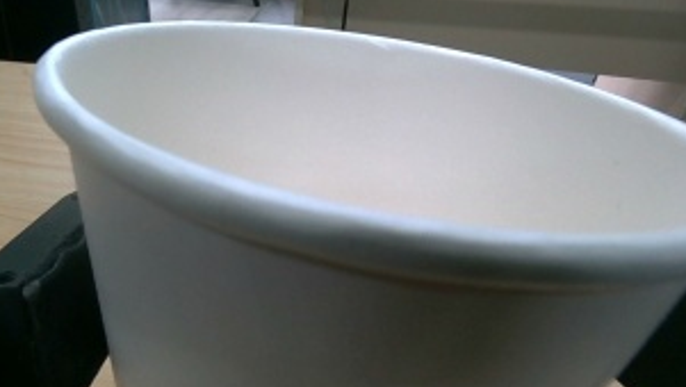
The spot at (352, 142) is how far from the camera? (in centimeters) 11.0
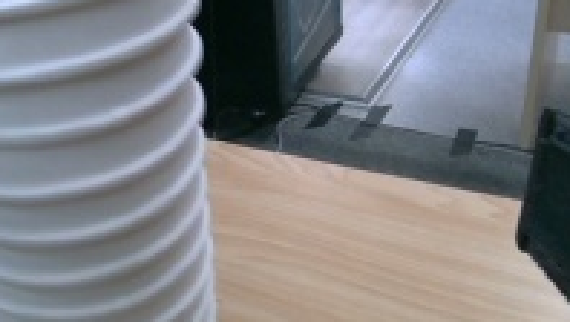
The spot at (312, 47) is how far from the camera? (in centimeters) 198.6
